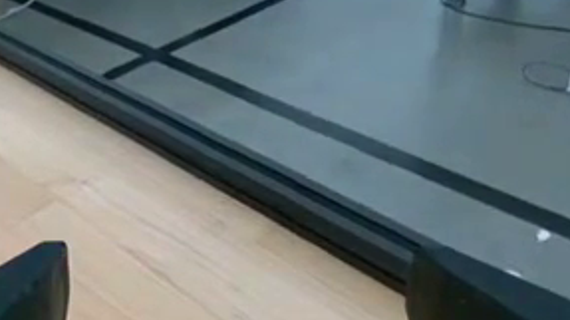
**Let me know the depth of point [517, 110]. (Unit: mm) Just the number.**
2113

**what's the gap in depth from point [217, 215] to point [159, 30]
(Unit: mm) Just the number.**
2333

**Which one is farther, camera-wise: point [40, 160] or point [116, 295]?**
point [40, 160]

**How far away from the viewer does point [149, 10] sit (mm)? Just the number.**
2851

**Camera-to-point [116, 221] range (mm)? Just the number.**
326

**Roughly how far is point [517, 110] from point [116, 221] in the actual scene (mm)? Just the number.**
1958

